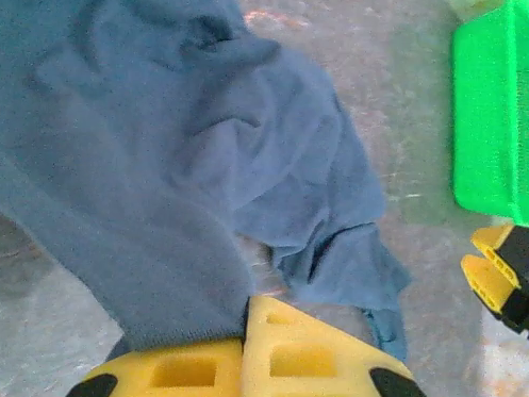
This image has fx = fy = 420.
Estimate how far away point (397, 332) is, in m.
0.501
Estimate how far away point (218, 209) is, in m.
0.297
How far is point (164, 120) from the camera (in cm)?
28.5
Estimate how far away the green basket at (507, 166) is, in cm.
62.1
